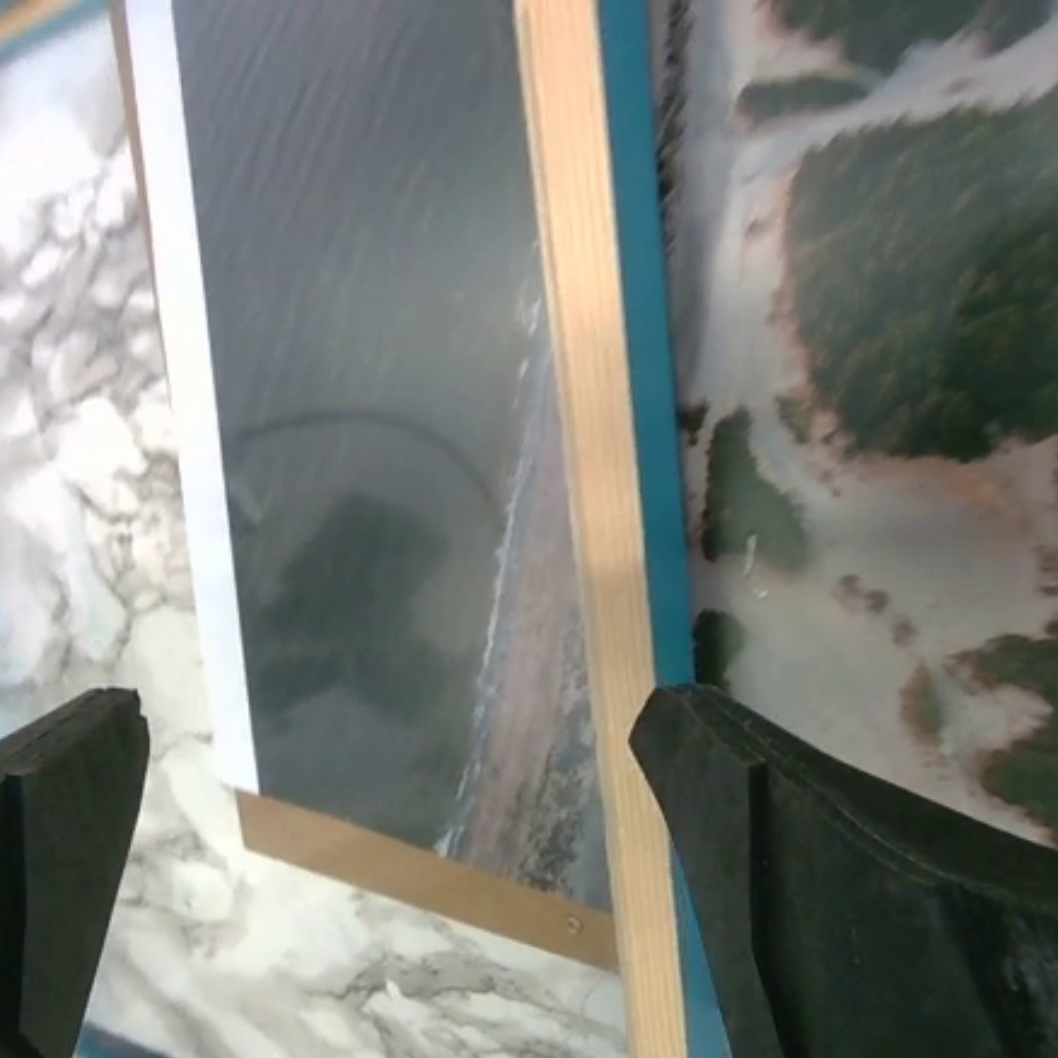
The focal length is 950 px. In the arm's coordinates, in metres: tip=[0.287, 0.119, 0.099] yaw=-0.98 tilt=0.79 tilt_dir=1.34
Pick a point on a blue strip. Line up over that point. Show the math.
Blue strip: at (629, 167)
Where the gripper would land: (586, 595)
Offset right in the picture ~ 0.003 m
Offset up in the picture ~ 0.083 m
Picture right, in the arm's axes = (cos(yaw), sin(yaw)) = (cos(-0.98), sin(-0.98)) = (0.557, -0.830)
Picture up, in the arm's axes = (-sin(yaw), cos(yaw)) = (0.830, 0.557)
Move = offset right * picture right + offset up * picture up = 0.003 * (0.557, -0.830) + 0.083 * (0.830, 0.557) = (0.071, 0.044) m
New position = tip + move = (0.287, 0.119) + (0.071, 0.044) = (0.358, 0.163) m
Length of the move = sqrt(0.071**2 + 0.044**2) = 0.084 m
Lined up to begin with (within 0.02 m)? 0.084 >= 0.02, so no
